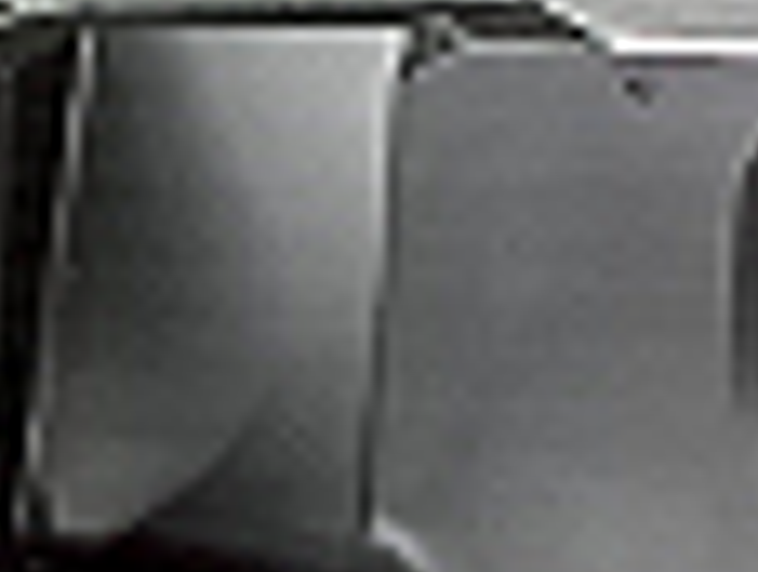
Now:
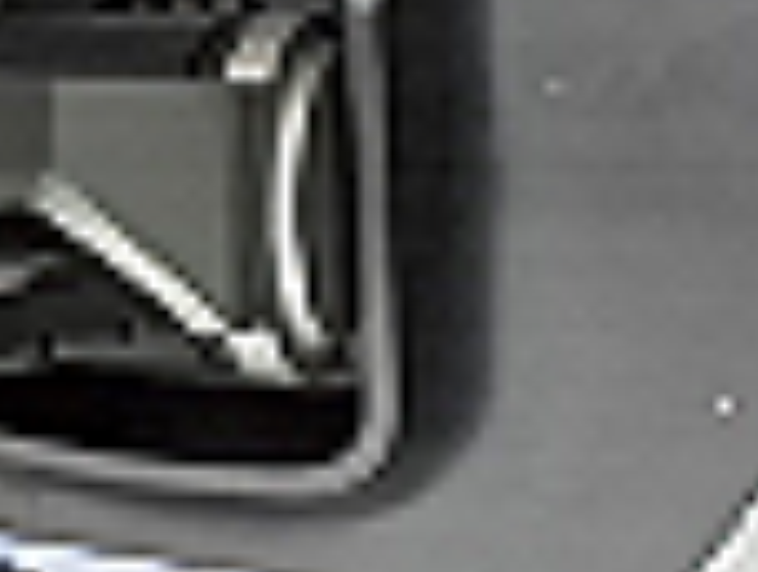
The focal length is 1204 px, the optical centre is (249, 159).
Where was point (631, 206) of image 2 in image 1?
out of view
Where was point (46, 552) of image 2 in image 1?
out of view
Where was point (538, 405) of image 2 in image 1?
out of view
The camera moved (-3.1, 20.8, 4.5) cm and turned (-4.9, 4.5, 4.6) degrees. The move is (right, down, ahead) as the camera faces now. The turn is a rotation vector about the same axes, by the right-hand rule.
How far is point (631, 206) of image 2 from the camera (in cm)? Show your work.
Match in image 1: out of view, so can't triangulate
Depth ≈ 38.3 cm
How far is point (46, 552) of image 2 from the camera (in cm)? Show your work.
Match in image 1: out of view, so can't triangulate
Depth ≈ 50.2 cm
